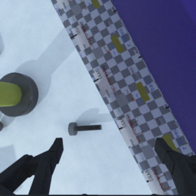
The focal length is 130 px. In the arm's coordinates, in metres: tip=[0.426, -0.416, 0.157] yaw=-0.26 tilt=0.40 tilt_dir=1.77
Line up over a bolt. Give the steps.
Bolt: at (75, 128)
Going straight down, the gripper lands at: (115, 123)
Gap right in the picture: about -0.070 m
Gap up in the picture: about -0.007 m
Picture right, in the arm's axes = (cos(yaw), sin(yaw)) = (cos(-0.26), sin(-0.26)) = (0.966, -0.257)
Picture up, in the arm's axes = (-sin(yaw), cos(yaw)) = (0.257, 0.966)
Move = gap right * picture right + gap up * picture up = -0.070 * (0.966, -0.257) + (-0.007) * (0.257, 0.966) = (-0.069, 0.011) m
New position = tip + move = (0.426, -0.416) + (-0.069, 0.011) = (0.357, -0.405) m
Length of the move = sqrt((-0.069)^2 + 0.011^2) = 0.070 m
Already lined up (within 0.02 m)? 0.070 >= 0.02, so no
